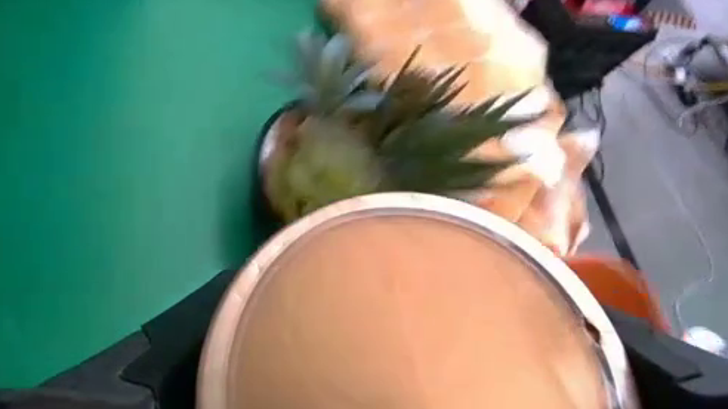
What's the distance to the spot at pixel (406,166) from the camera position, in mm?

Its depth is about 242 mm.

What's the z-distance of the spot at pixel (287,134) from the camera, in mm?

Depth: 246 mm.

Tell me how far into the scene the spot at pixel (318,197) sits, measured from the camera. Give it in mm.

228 mm, roughly.

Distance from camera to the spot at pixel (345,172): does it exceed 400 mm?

nope

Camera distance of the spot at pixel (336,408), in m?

I'd estimate 0.061 m.

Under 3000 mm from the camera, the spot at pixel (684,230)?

yep

